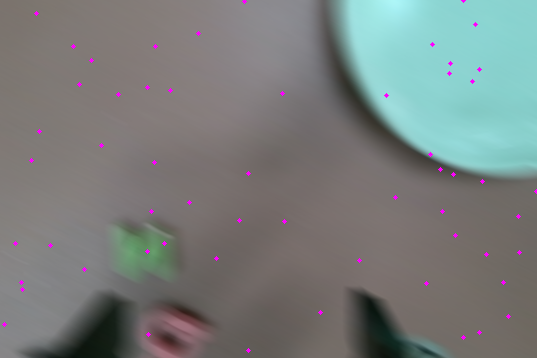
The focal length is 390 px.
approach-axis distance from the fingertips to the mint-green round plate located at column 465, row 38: 8.3 cm.
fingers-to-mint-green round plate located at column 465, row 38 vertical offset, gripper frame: 12.4 cm up.
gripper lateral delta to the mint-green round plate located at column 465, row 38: 13.2 cm to the right.
